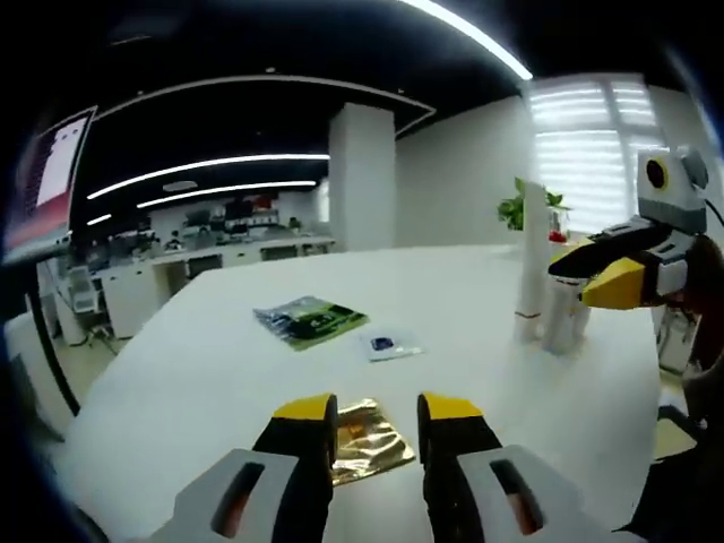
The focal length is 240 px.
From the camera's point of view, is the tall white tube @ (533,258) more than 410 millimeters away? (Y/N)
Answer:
N
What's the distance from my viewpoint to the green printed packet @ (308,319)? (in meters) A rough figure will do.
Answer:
0.34 meters
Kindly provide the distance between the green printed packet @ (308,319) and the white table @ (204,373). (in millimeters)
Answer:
172 millimeters
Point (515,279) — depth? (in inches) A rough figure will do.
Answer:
22 inches
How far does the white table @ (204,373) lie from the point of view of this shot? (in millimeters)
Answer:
196 millimeters
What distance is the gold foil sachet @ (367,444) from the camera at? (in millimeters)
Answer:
132 millimeters
